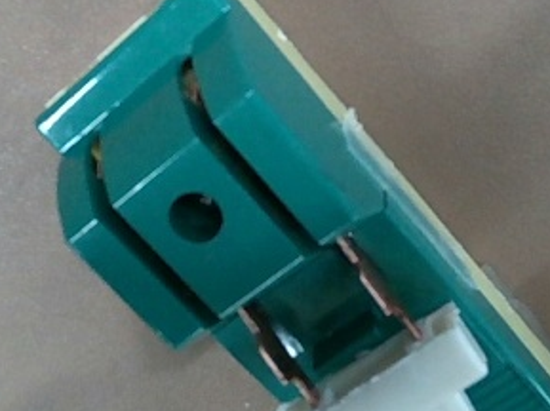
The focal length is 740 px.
> What's the camera's distance to point (273, 371)?
roughly 134 mm
> What is the distance between the camera and point (151, 155)?
roughly 115 mm
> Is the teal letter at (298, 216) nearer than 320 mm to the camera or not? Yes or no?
The camera can't see the teal letter from here.
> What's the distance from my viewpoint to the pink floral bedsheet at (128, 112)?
I don't see the pink floral bedsheet anywhere in the frame.
> Give the pixel coordinates of a switch.
(307, 290)
